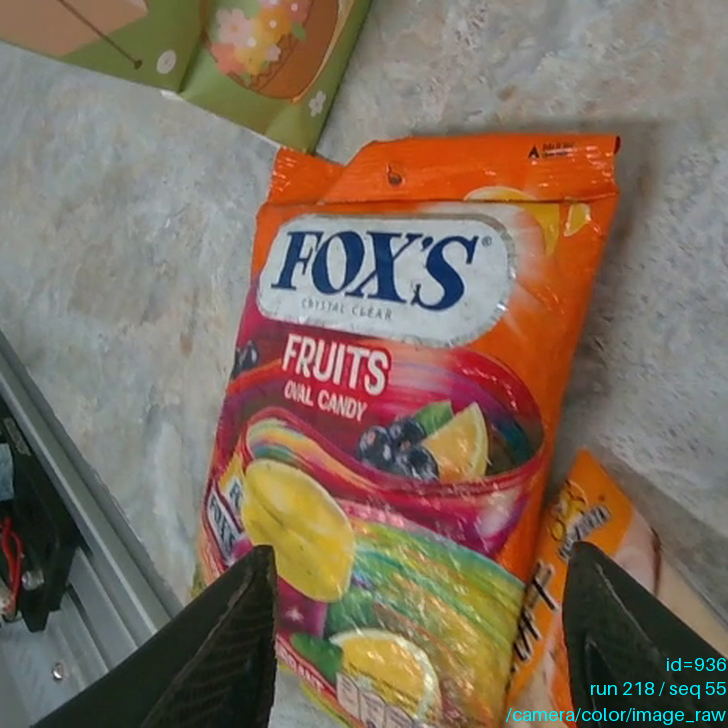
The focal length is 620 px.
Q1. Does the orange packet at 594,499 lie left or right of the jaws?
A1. right

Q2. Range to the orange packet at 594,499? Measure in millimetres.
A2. 135 mm

